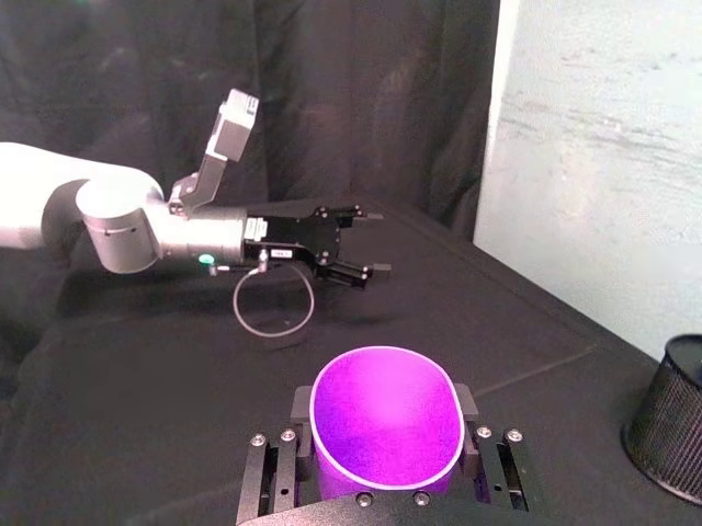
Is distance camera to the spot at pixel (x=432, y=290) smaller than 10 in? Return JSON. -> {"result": false}
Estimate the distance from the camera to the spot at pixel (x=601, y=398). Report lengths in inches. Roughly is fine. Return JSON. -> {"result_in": 16}
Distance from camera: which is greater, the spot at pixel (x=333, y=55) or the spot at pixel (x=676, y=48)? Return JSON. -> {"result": "spot at pixel (x=333, y=55)"}
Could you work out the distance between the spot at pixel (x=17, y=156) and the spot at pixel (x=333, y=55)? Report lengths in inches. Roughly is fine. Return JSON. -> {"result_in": 23}
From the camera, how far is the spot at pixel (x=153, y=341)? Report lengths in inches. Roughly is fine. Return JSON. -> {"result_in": 18}
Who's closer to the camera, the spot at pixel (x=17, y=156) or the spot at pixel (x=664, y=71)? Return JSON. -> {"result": "spot at pixel (x=17, y=156)"}
